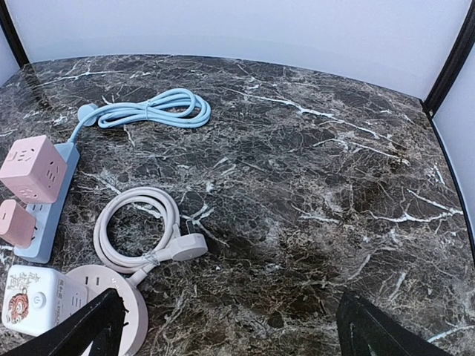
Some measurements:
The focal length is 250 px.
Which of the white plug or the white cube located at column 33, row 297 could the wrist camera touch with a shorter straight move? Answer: the white cube
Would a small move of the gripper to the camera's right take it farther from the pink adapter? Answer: yes
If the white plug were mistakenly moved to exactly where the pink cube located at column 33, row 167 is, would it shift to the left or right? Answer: left
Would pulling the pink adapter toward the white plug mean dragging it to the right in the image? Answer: yes
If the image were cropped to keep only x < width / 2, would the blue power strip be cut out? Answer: no
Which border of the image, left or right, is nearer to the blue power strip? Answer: left
